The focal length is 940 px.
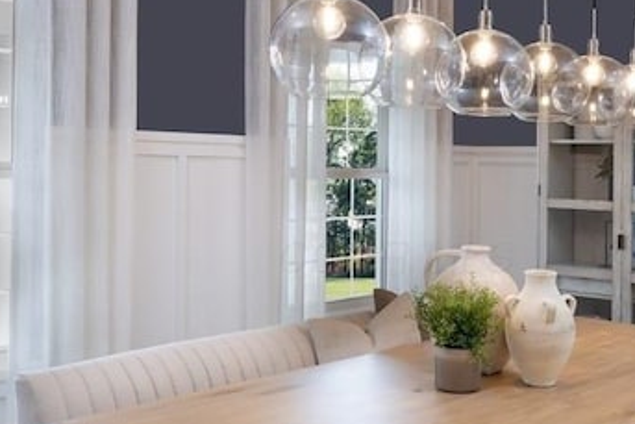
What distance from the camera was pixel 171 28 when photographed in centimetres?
411

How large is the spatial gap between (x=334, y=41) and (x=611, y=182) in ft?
9.12

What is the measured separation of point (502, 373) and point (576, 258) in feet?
7.30

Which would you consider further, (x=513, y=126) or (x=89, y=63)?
(x=513, y=126)

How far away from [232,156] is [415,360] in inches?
61.6

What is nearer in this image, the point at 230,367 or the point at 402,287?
the point at 230,367

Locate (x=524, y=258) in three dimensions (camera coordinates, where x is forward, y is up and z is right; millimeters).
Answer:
(5281, -264, 1188)

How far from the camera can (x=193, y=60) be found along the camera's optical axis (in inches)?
165

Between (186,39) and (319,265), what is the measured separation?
1.18m

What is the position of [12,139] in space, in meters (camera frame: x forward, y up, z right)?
(3.67, 0.27, -1.15)

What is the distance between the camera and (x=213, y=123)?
426cm

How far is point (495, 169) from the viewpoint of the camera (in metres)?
5.39

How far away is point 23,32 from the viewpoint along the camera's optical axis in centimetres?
349

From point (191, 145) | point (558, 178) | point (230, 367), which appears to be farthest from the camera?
point (558, 178)

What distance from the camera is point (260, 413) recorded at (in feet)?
7.73

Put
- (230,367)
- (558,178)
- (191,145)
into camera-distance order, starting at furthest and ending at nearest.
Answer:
(558,178), (191,145), (230,367)

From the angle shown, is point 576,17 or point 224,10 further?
point 576,17

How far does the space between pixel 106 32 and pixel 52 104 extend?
36 centimetres

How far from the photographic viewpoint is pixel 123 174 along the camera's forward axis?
3.72 metres

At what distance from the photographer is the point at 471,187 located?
547 cm

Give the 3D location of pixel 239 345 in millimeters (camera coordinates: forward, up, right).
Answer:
(3209, -456, -264)

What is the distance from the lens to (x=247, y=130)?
13.8 feet

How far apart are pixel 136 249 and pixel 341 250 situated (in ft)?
4.34
